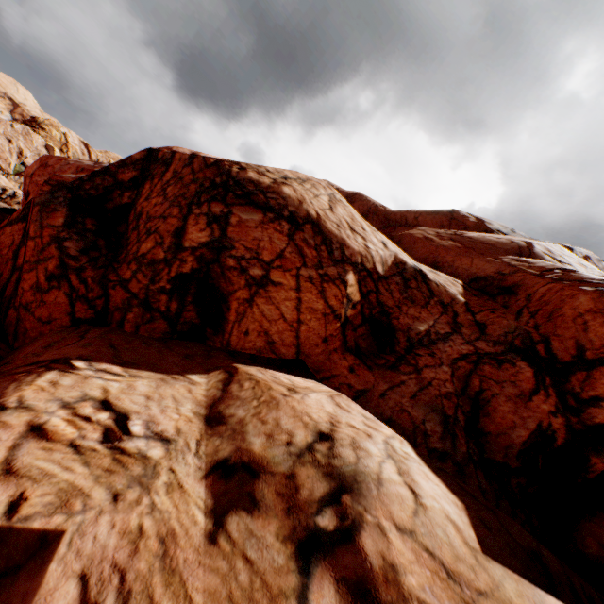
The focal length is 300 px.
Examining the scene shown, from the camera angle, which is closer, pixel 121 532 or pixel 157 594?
pixel 157 594

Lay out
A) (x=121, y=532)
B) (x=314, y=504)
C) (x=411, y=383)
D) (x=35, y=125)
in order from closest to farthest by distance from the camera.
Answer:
1. (x=121, y=532)
2. (x=314, y=504)
3. (x=411, y=383)
4. (x=35, y=125)

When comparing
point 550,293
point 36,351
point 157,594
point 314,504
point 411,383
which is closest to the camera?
point 157,594

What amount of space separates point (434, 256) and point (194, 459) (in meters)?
14.5

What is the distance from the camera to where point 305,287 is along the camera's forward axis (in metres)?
8.41

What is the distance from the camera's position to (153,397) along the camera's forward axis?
5598 mm

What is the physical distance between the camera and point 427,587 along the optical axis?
3.53 meters

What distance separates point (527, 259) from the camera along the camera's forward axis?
13172 millimetres

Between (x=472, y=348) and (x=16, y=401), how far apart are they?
36.7 feet

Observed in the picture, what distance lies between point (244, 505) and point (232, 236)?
633 cm

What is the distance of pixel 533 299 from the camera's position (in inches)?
422

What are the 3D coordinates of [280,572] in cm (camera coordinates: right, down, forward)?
(-24, 303, 338)

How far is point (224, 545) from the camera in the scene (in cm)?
355

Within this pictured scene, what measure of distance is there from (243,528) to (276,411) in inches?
77.5

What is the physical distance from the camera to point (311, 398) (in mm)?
6148

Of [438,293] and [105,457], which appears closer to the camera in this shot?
[105,457]

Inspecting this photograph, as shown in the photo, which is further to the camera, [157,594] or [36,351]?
[36,351]

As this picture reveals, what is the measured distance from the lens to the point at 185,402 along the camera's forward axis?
5.75 m

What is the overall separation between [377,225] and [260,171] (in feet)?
46.2

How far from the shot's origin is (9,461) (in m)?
3.69

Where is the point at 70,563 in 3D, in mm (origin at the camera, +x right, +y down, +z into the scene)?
(-2273, 2569, 2963)

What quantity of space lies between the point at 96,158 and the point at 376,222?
64.8m

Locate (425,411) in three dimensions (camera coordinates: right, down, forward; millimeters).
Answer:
(3479, 3106, 8531)
